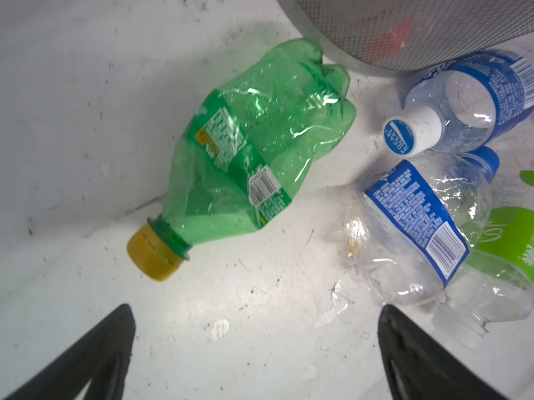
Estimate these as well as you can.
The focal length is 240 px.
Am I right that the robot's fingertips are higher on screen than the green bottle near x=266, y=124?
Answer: Nope.
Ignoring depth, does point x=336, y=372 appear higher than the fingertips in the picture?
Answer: Nope.
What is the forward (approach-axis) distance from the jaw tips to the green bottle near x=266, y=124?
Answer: The approach-axis offset between the TCP and the green bottle near x=266, y=124 is 0.081 meters.
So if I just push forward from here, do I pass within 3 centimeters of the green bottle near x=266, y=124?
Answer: Nope.
